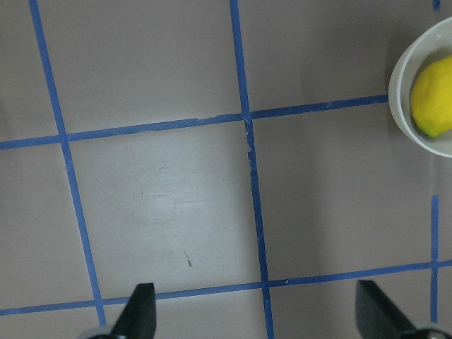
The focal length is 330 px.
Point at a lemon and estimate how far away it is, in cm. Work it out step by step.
Position in the image: (432, 88)
Endpoints: (431, 63), (431, 136)
Size in pixels = 136 - 63 = 73 px
True size ≈ 8.4 cm
Distance from the camera = focal length * true size / size in pixels = 330 * 8.4 / 73 = 38.0 cm
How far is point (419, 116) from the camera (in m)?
0.382
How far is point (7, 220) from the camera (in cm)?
44.5
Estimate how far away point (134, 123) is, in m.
0.420
